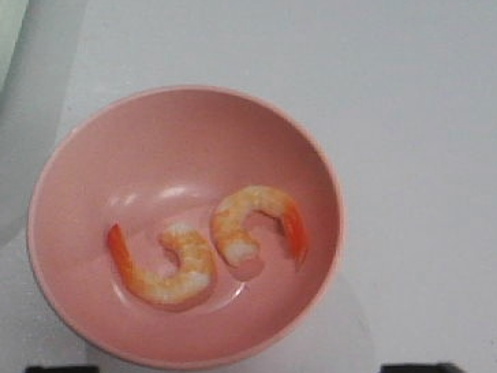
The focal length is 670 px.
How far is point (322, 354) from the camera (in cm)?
31.8
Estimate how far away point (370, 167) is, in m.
0.361
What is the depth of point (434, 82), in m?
0.385
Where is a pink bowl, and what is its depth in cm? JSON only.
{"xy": [161, 155], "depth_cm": 33.0}
